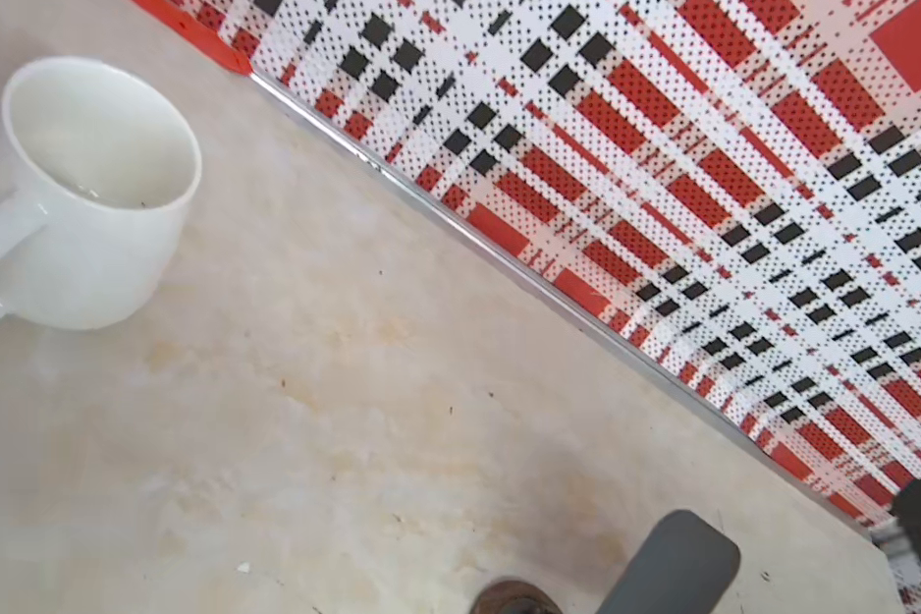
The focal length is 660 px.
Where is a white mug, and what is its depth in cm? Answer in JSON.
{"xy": [66, 258], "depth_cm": 27.6}
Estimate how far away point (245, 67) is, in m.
0.531
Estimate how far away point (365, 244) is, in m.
0.493
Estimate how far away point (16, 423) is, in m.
0.288
